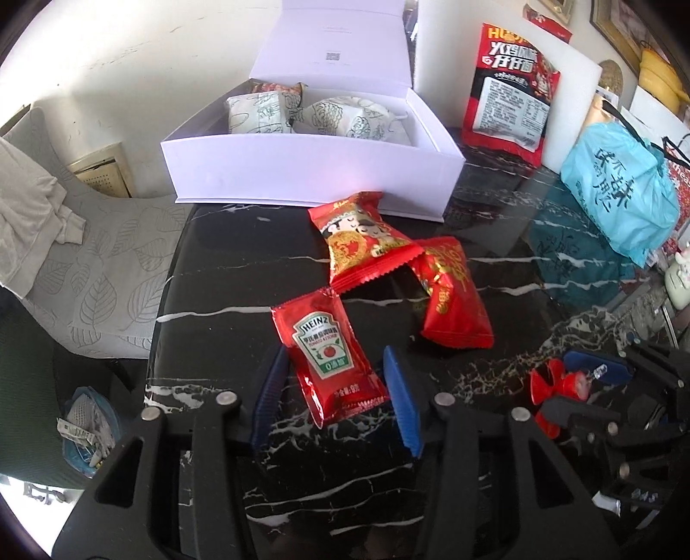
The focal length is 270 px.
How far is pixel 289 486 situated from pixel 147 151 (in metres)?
0.83

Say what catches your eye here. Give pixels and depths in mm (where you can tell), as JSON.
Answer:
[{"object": "open white box", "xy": [302, 172], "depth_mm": 171}, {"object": "black marble table", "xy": [496, 276], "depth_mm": 170}, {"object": "light blue bag", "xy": [625, 190]}, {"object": "large red noodle bag", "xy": [509, 99], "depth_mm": 254}, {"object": "cloth", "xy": [39, 198]}, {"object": "red Heinz ketchup packet", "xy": [330, 358], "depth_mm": 118}]

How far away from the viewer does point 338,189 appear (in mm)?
180

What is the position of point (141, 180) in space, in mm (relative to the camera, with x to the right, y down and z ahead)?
(-608, -297, 619)

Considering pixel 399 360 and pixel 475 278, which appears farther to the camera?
pixel 475 278

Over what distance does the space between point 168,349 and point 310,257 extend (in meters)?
0.10

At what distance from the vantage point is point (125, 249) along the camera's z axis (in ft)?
1.64

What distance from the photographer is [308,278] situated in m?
0.16

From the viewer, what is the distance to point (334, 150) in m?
0.16

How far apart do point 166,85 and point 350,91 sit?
0.51 meters

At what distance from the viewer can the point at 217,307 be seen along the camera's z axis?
0.462ft

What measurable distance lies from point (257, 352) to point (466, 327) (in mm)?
110

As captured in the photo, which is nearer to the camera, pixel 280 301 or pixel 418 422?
pixel 418 422

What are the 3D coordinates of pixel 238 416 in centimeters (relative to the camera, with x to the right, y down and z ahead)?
(-3.1, 4.4, 7.0)

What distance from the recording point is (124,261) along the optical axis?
482 millimetres

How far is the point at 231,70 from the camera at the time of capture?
0.44 meters

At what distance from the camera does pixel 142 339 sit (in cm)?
40.0

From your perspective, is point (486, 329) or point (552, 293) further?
point (552, 293)
